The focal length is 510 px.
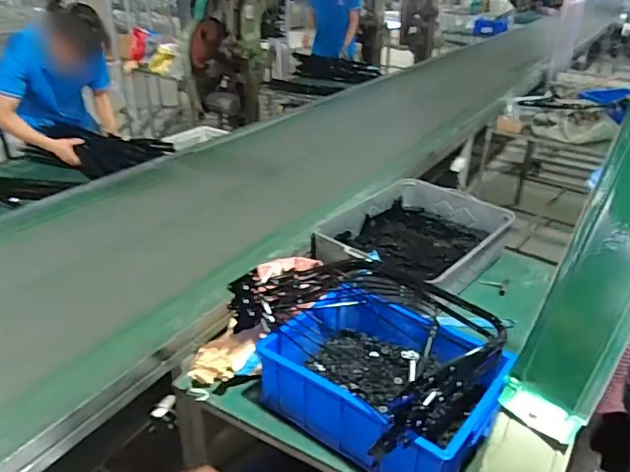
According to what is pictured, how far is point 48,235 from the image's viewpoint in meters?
1.66

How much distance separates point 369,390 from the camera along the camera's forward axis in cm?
105.8

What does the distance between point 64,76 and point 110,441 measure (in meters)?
1.81

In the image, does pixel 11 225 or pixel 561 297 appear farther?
pixel 11 225

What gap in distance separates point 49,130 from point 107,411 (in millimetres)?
1976

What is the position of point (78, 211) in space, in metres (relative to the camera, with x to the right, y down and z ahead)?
(-0.829, -0.086, 1.788)

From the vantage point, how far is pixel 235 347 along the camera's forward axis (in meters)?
1.10

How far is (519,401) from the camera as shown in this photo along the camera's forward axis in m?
0.56

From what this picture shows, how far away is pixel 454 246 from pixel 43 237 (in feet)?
4.36

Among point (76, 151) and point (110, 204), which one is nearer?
point (110, 204)

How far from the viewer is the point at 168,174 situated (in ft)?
6.61

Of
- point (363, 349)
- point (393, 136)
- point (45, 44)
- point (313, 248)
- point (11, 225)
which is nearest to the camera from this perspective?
point (363, 349)

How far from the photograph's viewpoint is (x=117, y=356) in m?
1.11

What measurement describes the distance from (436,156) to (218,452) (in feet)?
5.14

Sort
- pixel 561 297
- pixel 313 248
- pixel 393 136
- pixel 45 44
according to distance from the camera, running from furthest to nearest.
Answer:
pixel 393 136 → pixel 45 44 → pixel 313 248 → pixel 561 297

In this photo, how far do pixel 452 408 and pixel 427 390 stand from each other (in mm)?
209

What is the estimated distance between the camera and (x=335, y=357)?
1.14 m

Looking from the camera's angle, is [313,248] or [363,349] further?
[313,248]

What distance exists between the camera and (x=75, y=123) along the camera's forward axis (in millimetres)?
2526

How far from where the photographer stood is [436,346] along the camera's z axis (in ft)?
3.34

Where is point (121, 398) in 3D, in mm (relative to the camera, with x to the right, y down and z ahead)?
(-372, 313, 982)

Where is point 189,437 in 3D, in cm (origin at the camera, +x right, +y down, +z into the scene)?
(-32.3, 52.0, 131.4)

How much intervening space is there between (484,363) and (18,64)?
213.7 centimetres
